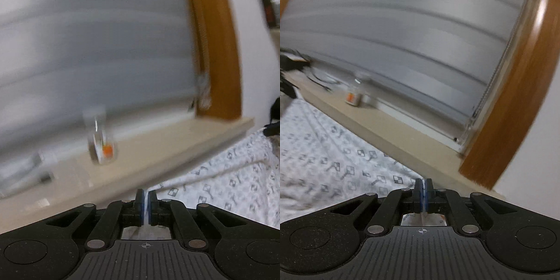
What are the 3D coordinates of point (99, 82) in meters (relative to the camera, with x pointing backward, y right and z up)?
(-0.308, -0.076, 0.108)

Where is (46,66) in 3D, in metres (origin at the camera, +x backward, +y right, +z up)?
(-0.254, -0.162, 0.129)

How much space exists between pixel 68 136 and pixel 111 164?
10.8cm

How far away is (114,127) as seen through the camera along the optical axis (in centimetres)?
36.8

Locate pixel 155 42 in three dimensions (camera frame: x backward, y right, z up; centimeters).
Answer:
(-34.1, 3.1, 21.6)

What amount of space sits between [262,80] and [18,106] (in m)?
0.716

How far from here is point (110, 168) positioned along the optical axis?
26.8 cm

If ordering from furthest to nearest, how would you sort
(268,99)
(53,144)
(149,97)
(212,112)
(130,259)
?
(268,99), (212,112), (149,97), (53,144), (130,259)

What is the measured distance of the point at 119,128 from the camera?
377 millimetres

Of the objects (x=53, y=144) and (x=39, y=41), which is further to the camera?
(x=53, y=144)

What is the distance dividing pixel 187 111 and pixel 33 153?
394 millimetres

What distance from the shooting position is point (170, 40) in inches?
14.11

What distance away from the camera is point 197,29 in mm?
368

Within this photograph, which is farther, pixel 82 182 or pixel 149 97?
pixel 149 97

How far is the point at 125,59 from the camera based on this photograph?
321 mm

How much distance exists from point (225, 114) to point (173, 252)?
42.6 centimetres

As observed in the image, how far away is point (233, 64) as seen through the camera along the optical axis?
14.23 inches

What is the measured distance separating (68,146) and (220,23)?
0.445 m

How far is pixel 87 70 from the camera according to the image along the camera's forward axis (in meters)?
0.292

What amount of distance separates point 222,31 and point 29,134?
1.533 feet

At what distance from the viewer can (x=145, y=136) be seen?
0.384 metres

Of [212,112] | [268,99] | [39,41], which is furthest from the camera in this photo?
[268,99]

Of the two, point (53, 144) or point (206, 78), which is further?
point (206, 78)
